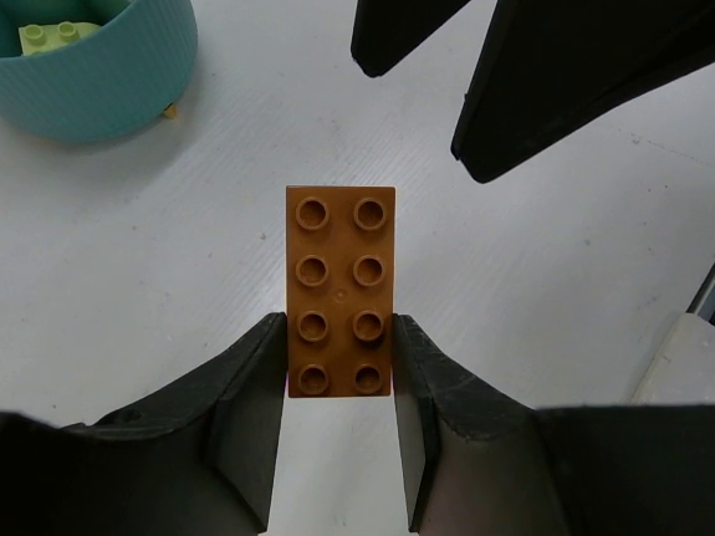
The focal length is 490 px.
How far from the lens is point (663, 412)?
3.4cm

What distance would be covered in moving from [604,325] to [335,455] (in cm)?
18.2

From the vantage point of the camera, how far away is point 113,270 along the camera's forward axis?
0.986 ft

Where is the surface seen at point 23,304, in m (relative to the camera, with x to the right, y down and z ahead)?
(-0.203, 0.022, 0.292)

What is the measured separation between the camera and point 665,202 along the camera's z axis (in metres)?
0.326

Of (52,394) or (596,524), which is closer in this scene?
(596,524)

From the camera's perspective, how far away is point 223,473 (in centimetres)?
7.7

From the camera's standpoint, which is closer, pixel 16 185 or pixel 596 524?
pixel 596 524

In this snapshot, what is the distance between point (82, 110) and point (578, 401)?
0.333 metres

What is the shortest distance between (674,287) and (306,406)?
24.3cm

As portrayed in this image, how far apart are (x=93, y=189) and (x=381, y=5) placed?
25.0 cm

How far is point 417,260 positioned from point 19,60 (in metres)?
0.235

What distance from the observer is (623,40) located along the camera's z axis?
0.087 meters

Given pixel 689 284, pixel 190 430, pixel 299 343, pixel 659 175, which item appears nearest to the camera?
pixel 190 430

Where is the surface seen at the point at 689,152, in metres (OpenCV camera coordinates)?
(0.233, -0.081, 0.338)

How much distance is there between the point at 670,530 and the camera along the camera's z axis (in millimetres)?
29

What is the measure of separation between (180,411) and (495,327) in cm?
24.7

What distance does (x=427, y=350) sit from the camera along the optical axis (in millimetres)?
110

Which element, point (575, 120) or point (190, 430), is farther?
point (575, 120)

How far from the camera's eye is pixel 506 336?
29.5 cm

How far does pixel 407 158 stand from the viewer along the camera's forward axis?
33.0 cm

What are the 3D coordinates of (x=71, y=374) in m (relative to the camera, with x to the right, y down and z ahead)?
(-0.167, 0.062, 0.281)

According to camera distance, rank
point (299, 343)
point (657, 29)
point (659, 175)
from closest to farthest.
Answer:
point (657, 29), point (299, 343), point (659, 175)
